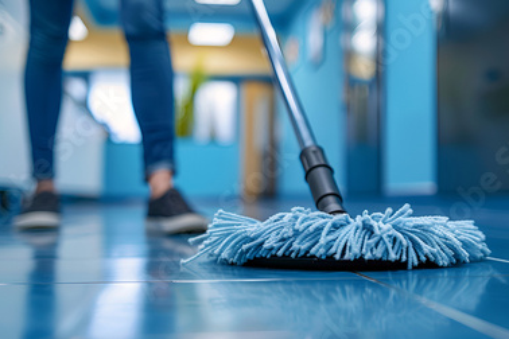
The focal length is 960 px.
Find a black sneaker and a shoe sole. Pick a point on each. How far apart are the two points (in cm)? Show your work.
Black sneaker: pixel (174, 215), depth ~ 273.6 cm
Shoe sole: pixel (177, 225), depth ~ 270.9 cm
Gap in the image plane ~ 2.7 cm
Depth gap = 273.6 - 270.9 = 2.7 cm
Total distance = sqrt(gap in the image plane**2 + depth gap**2) = sqrt(2.7**2 + 2.7**2) = 3.8 cm
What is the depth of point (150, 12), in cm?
289.1
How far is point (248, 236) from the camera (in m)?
1.93
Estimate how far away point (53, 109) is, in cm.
329.2
